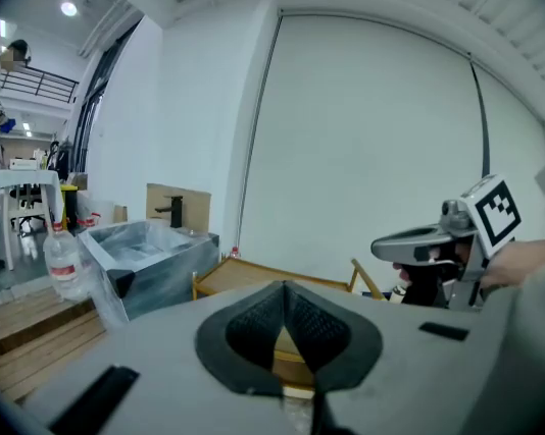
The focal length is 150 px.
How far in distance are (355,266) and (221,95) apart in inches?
45.62

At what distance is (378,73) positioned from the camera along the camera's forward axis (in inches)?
24.19

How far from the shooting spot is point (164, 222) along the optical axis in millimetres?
826

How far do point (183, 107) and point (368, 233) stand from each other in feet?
4.655

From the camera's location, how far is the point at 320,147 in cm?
79.1

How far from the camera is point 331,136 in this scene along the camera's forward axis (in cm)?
76.7

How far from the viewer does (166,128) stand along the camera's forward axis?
0.851m

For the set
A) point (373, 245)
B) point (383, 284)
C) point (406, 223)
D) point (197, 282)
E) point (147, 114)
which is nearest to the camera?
point (373, 245)

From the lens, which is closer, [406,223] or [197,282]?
[197,282]

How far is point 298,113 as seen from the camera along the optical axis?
78.9cm

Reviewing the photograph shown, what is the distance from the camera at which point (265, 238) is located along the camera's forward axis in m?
0.941

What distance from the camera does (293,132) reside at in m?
0.815

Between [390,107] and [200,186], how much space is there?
123.6 cm

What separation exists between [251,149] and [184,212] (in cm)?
55.8

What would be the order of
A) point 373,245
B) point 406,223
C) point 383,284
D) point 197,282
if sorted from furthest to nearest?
point 383,284, point 406,223, point 197,282, point 373,245

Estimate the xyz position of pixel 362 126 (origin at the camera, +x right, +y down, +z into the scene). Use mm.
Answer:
(521, -519, 713)

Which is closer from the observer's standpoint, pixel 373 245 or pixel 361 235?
pixel 373 245

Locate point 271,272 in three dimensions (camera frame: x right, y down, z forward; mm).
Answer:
(-4, 287, 783)

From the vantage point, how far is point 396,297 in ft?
2.488

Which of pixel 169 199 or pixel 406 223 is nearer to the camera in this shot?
pixel 406 223

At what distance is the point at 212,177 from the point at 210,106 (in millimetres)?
437

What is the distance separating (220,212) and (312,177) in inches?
21.24

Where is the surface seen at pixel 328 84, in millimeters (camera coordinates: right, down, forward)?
(340, -824, 713)
